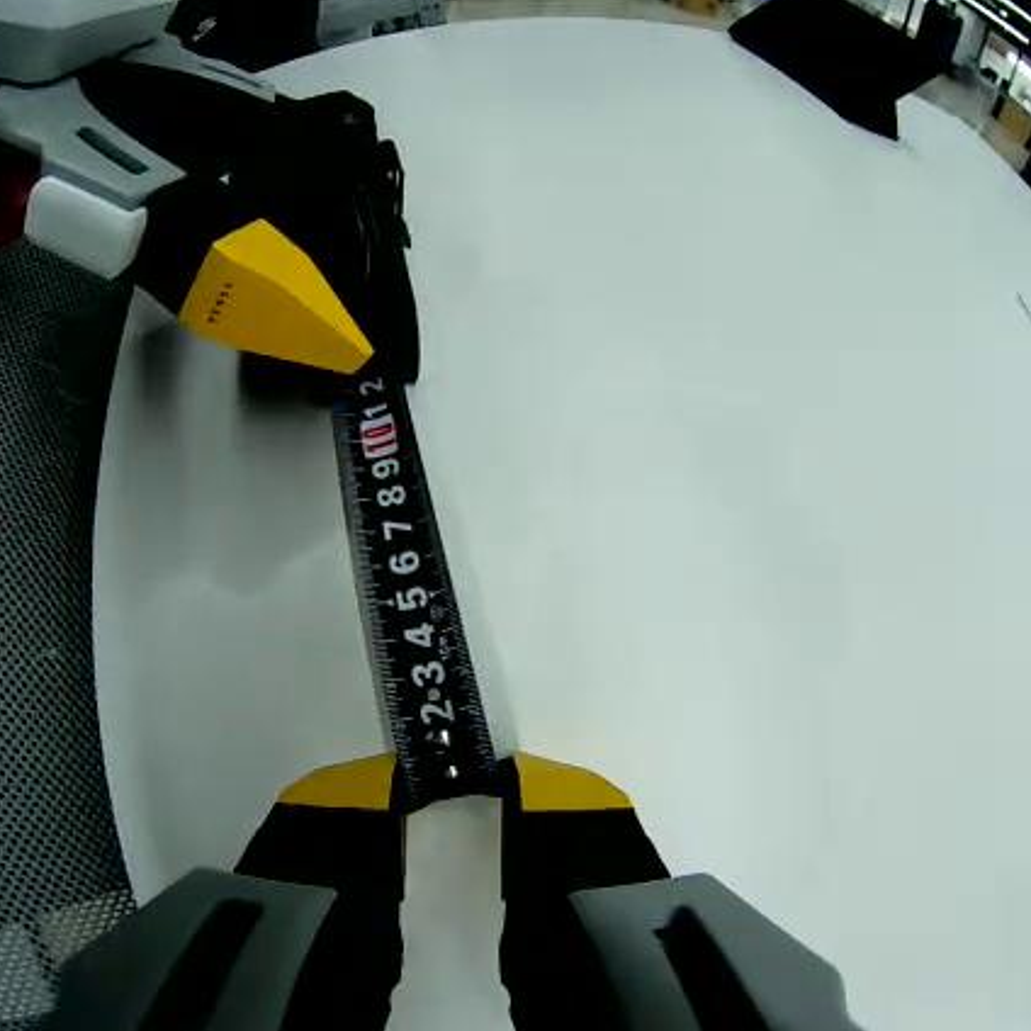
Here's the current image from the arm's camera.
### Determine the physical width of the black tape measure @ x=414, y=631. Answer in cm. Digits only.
2

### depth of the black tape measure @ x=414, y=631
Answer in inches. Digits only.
5

